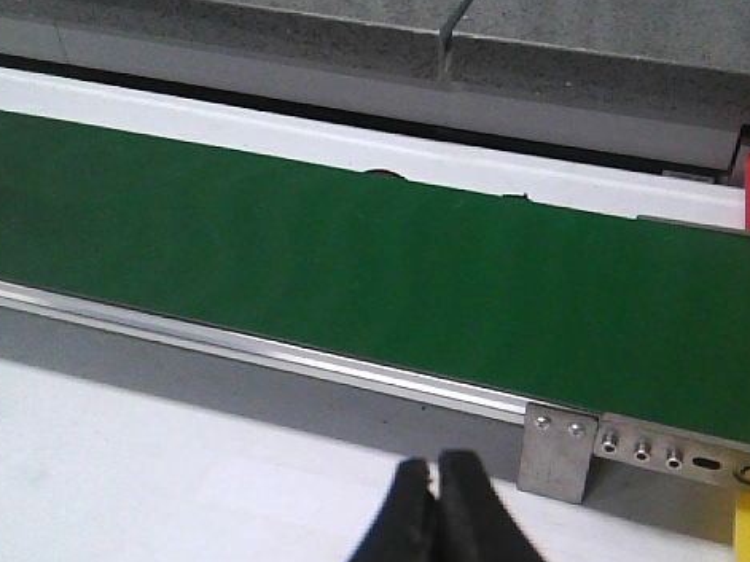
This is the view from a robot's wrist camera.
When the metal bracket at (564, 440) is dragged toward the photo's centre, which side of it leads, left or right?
Left
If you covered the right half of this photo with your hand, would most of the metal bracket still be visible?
No
